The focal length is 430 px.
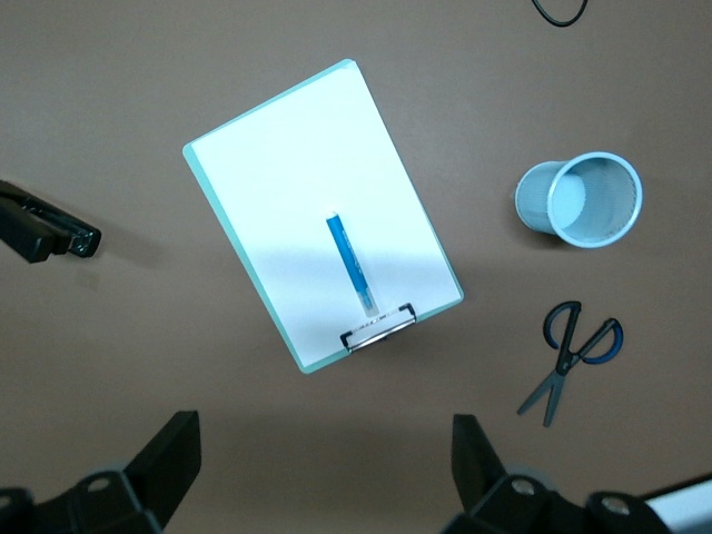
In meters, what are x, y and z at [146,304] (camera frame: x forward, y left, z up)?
(0.531, 0.263, -0.044)

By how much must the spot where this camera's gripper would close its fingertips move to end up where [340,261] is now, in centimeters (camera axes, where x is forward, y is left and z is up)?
(35.1, 1.0, 6.8)

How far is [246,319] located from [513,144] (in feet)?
1.242

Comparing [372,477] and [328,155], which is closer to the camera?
[328,155]

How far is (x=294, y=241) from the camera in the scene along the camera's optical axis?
20.20 inches

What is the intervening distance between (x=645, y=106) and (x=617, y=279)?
0.199 metres

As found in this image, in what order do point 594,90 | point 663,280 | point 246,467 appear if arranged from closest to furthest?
point 594,90, point 663,280, point 246,467

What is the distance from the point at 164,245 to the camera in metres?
0.519

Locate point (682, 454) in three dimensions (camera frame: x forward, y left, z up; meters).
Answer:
(0.544, -0.413, -0.237)

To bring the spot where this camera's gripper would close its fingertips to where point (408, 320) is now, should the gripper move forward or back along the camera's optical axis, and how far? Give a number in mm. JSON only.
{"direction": "forward", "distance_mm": 354}

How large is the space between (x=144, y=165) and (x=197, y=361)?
0.246m

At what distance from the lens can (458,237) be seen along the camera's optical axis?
50.9 centimetres

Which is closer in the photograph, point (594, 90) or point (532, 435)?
point (594, 90)

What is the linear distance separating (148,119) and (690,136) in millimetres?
620

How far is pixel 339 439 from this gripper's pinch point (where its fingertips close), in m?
0.421

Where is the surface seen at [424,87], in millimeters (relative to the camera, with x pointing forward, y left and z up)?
(483, -74, 204)

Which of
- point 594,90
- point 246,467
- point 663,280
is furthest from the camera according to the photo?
point 246,467

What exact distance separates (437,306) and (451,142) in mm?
192

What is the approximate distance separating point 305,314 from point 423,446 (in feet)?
0.753

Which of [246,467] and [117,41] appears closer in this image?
[117,41]

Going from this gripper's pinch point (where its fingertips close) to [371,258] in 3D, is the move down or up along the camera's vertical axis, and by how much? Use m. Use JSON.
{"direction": "up", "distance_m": 0.072}

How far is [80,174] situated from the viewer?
0.507m

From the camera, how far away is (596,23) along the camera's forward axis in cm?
46.7

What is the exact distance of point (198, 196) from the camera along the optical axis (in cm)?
50.8

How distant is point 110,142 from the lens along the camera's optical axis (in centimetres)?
50.1

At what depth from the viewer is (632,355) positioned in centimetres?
52.6

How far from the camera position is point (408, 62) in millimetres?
479
